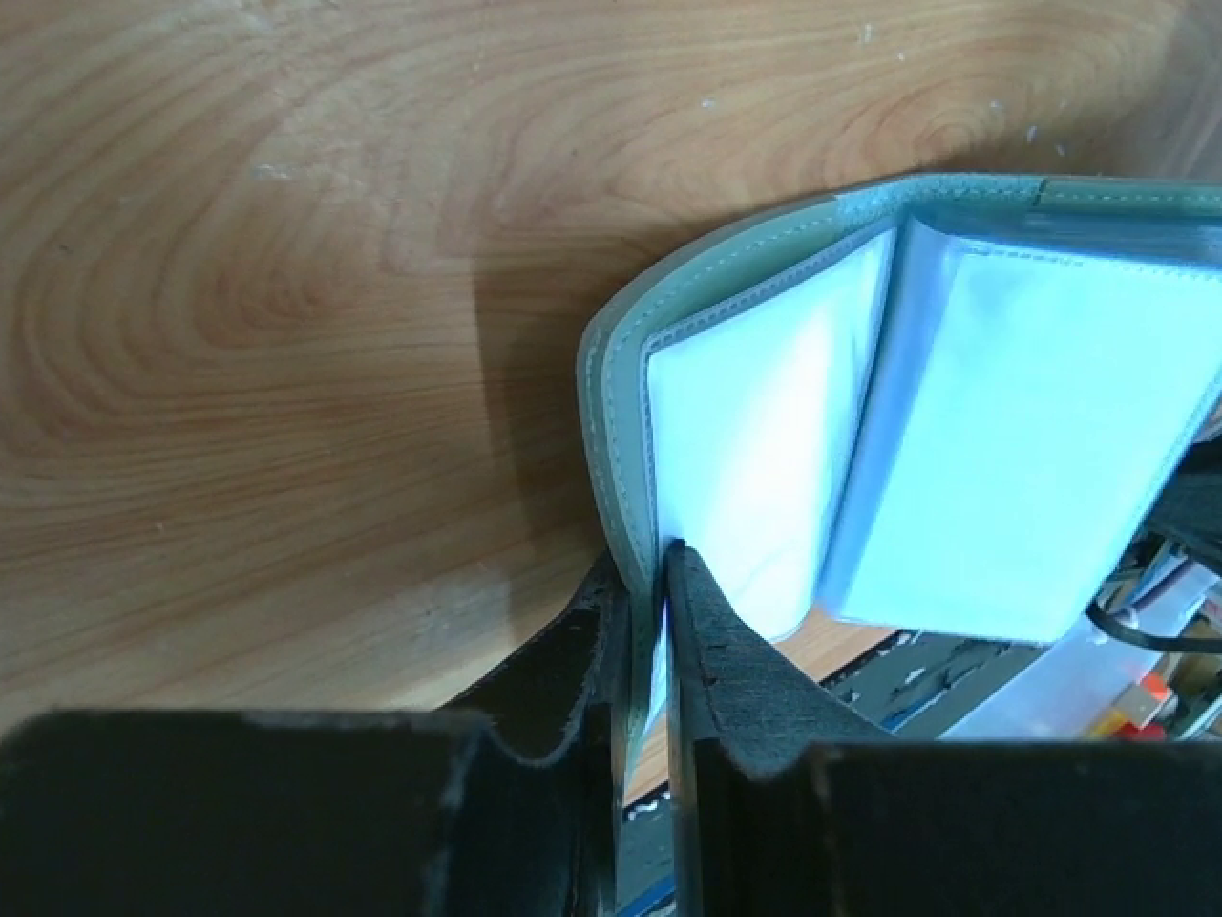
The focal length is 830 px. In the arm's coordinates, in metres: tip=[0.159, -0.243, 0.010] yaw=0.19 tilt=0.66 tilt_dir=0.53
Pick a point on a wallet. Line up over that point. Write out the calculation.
Wallet: at (904, 381)
Going straight down, the gripper lands at: (634, 547)
Gap right in the picture ≈ 0.049 m
Gap up in the picture ≈ 0.026 m
Picture right, in the arm's axes = (cos(yaw), sin(yaw)) = (cos(0.19), sin(0.19)) = (0.982, 0.189)
Picture up, in the arm's axes = (-sin(yaw), cos(yaw)) = (-0.189, 0.982)
Move = gap right × picture right + gap up × picture up = 0.049 × (0.982, 0.189) + 0.026 × (-0.189, 0.982) = (0.043, 0.035) m
Target = tip + move = (0.159, -0.243) + (0.043, 0.035) = (0.202, -0.208) m
Distance to move = √(0.043² + 0.035²) = 0.055 m
Lined up to begin with (within 0.02 m)? 0.055 ≥ 0.02, so no
